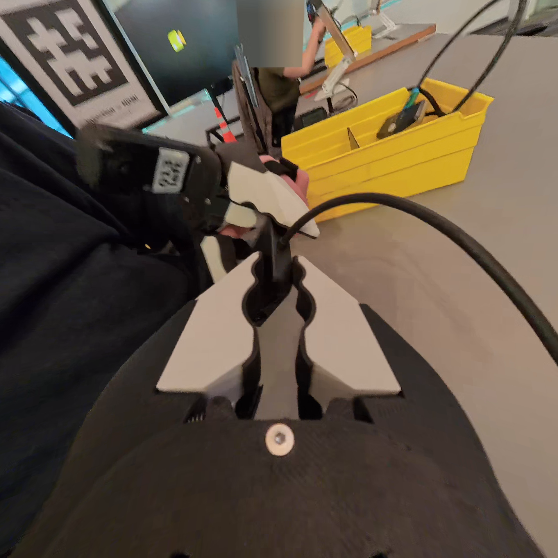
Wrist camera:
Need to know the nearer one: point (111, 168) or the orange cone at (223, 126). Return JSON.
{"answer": "point (111, 168)"}
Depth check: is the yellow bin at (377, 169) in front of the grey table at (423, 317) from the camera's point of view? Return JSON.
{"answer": false}
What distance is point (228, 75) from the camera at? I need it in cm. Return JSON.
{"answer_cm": 293.4}
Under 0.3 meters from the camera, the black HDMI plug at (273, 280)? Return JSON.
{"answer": true}
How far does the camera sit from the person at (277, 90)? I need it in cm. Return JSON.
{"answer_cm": 176.2}
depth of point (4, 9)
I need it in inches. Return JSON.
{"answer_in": 17.1}
